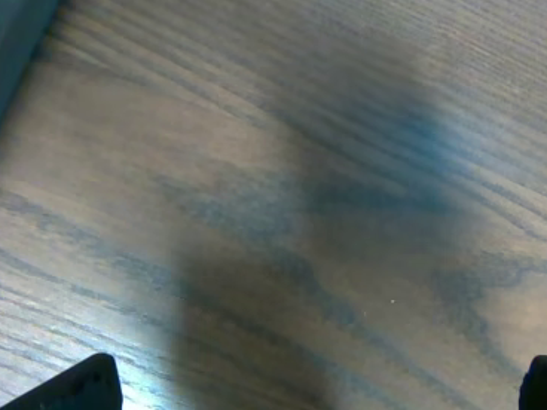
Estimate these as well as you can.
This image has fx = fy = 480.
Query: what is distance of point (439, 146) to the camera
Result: 20.7 cm
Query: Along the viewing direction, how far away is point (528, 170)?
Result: 20.8 cm
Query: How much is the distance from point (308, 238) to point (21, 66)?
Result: 13.1 cm
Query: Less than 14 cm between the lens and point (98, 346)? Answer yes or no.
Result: no
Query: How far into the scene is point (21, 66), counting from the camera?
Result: 19.7 cm
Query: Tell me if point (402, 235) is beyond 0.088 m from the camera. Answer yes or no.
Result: yes
